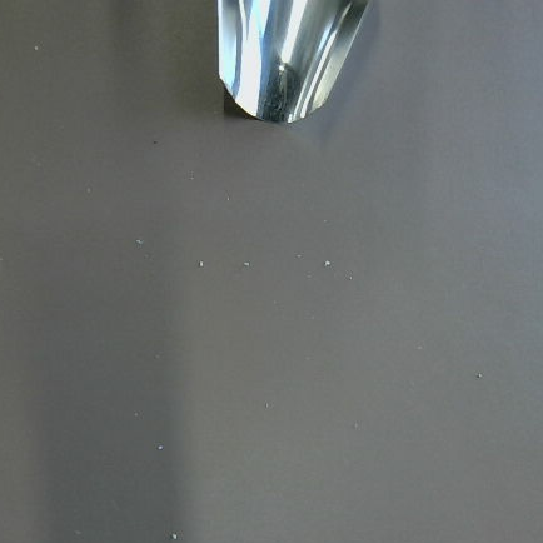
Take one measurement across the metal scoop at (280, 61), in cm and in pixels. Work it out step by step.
Actual span ≈ 7.6 cm
Endpoints: (219, 61), (344, 61)
Span in pixels = 344 − 219 = 125 px
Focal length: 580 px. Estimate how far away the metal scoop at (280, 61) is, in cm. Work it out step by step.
Depth = focal length × actual span / span in pixels = 580 × 7.6 / 125 = 35.3 cm
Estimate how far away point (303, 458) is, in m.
0.373
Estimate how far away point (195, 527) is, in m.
0.373
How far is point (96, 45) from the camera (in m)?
0.373
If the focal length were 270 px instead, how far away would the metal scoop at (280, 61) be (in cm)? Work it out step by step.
Depth = focal length × actual span / span in pixels = 270 × 7.6 / 125 = 16.4 cm
